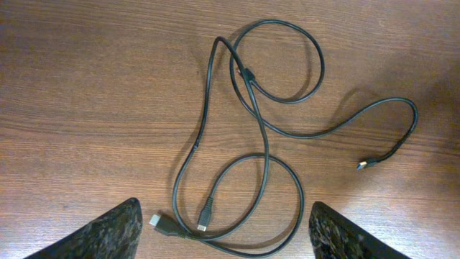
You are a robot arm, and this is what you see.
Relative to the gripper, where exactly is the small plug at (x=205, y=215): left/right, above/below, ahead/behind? 35 millimeters left, then 176 millimeters down, then 167 millimeters forward.
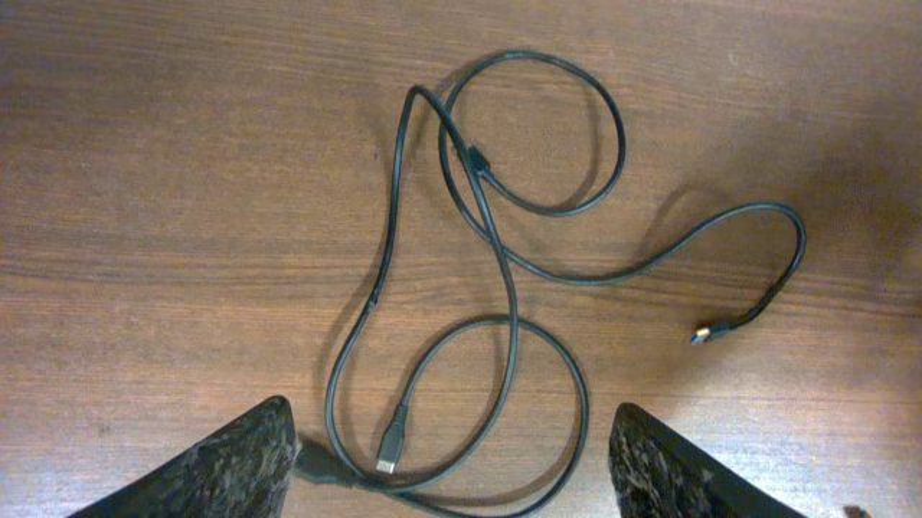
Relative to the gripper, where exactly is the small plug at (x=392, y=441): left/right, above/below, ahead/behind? 48 millimeters left, then 183 millimeters down, then 164 millimeters forward.
